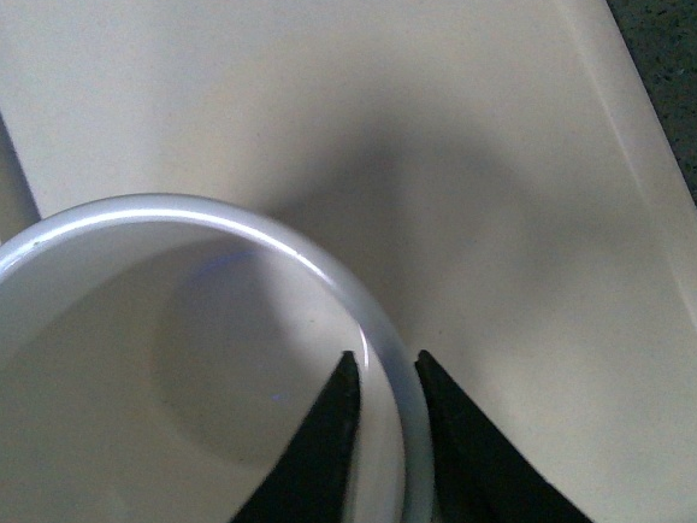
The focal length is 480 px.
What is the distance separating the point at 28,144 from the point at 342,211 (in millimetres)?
117

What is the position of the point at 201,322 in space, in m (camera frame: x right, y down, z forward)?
(-0.052, 0.021, 0.168)

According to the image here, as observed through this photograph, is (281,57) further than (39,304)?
Yes

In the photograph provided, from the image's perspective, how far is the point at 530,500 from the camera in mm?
62

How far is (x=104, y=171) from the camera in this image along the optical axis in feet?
0.562

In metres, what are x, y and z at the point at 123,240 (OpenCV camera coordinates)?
(-0.046, -0.004, 0.097)

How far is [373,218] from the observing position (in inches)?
6.72

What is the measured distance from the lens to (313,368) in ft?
0.556

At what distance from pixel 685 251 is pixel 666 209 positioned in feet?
0.054

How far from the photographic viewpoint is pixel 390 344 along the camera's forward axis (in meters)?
0.080

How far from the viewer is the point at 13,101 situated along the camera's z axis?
6.77 inches

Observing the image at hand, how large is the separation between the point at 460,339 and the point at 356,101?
0.092 meters

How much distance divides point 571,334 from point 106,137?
182mm

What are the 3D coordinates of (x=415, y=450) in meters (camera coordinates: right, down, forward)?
(0.011, 0.031, 0.080)

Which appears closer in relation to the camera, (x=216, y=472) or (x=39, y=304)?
(x=39, y=304)

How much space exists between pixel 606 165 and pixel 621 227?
0.075 feet

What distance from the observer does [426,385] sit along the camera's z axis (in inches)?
3.41

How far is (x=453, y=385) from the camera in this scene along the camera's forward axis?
0.087 metres

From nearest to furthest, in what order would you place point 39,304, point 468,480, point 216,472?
point 468,480 → point 39,304 → point 216,472

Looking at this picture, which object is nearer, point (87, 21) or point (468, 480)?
point (468, 480)

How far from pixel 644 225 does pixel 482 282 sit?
63mm

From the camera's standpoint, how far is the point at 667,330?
0.172m

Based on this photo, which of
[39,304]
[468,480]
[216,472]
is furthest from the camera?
[216,472]
